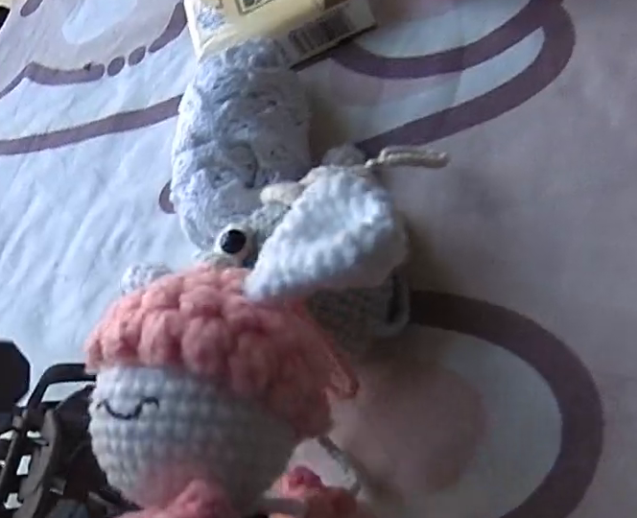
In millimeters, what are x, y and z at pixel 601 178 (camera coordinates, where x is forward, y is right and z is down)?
(214, 91, -27)

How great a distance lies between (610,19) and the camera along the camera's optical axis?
0.781 feet

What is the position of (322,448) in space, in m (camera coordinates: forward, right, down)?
(0.212, 0.002, 0.057)

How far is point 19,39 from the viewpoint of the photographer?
438mm

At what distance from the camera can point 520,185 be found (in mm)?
225

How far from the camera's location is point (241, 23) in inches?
11.10

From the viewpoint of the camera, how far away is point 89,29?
15.30 inches

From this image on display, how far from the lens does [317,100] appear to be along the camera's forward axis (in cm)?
27.8

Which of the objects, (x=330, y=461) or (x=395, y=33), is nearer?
(x=330, y=461)

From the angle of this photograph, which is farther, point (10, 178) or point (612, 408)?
point (10, 178)

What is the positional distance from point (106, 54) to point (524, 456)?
297mm

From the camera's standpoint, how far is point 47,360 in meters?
0.282

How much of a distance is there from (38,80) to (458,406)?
0.319 metres

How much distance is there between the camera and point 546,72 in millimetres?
240

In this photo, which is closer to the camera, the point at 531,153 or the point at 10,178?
the point at 531,153

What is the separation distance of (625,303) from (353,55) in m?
0.147

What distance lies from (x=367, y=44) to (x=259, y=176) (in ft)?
0.274

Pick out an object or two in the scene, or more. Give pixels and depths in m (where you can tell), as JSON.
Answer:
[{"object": "crochet doll", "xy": [190, 416], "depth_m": 0.114}, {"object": "clip", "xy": [22, 455]}]
